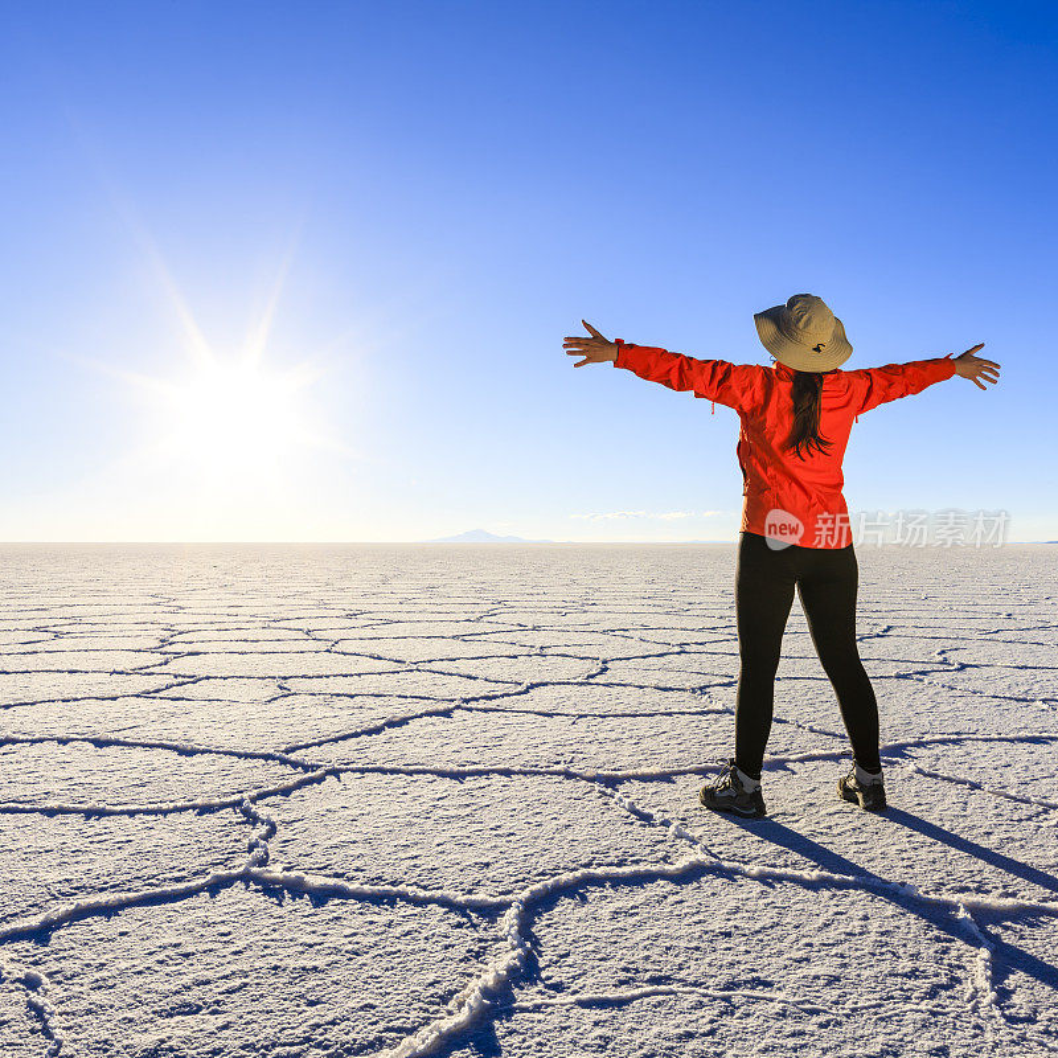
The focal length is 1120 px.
1. the sun hat located at 803,333, width
Give it in feet. Round it.
1 foot
2. depth from camera for the sun hat located at 803,333
Give it in feet. Round it.
12 feet
